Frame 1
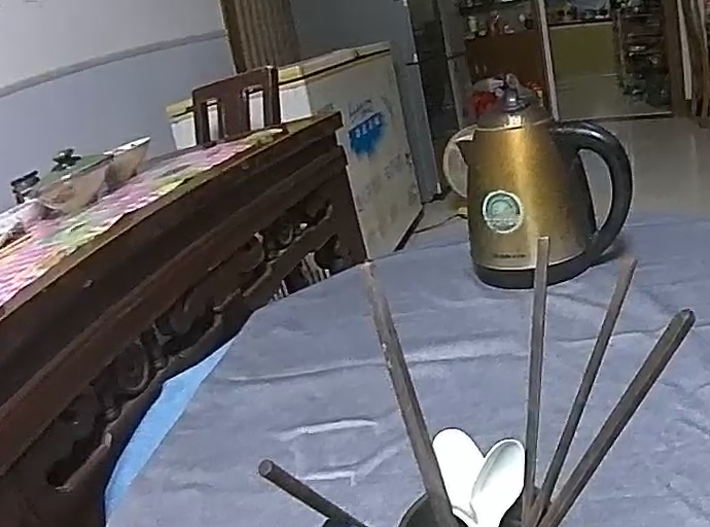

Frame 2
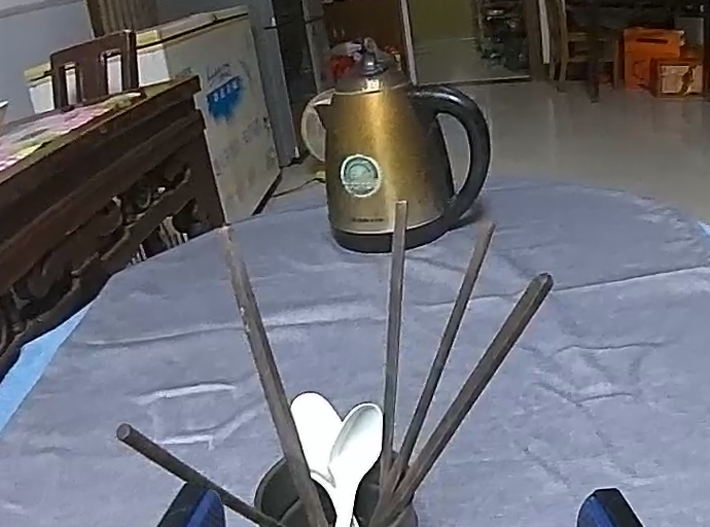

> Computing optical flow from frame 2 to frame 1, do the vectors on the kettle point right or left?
right
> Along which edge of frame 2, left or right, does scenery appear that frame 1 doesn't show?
right
